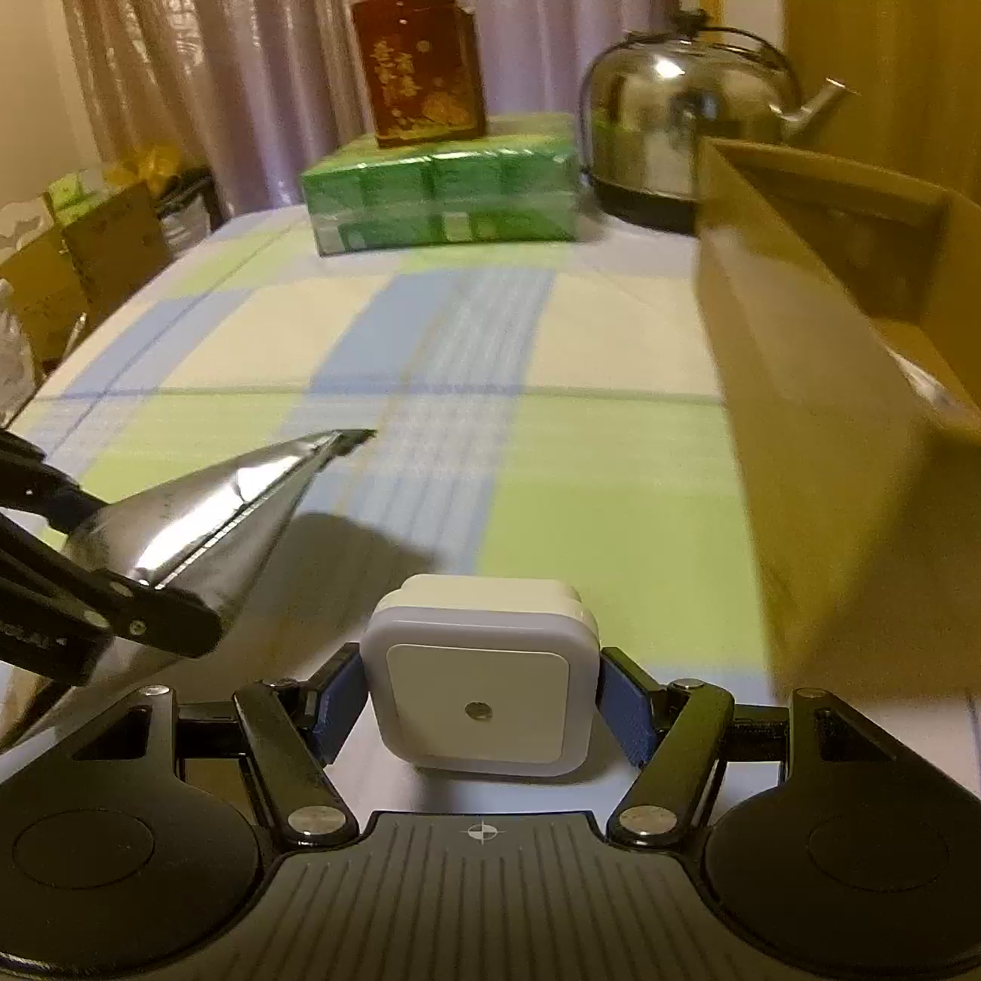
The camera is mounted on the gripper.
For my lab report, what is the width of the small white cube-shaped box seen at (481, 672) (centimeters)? Looks like 5.1cm.
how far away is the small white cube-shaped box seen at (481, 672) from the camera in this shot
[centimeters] 11.9cm or so.
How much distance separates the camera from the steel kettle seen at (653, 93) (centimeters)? Depth: 40.3cm.
